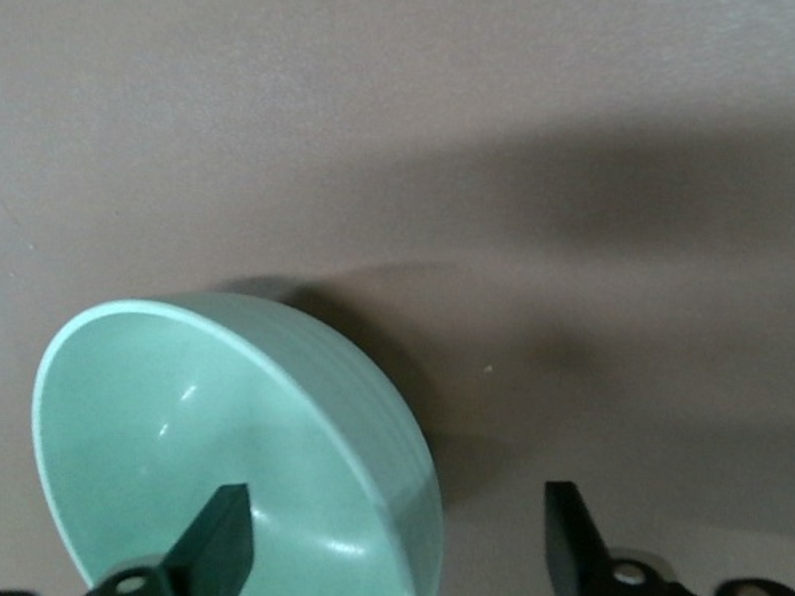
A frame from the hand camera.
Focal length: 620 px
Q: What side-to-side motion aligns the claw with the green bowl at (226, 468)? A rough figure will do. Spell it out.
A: left by sixty-seven millimetres
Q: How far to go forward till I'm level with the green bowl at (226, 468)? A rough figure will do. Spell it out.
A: sixty-three millimetres
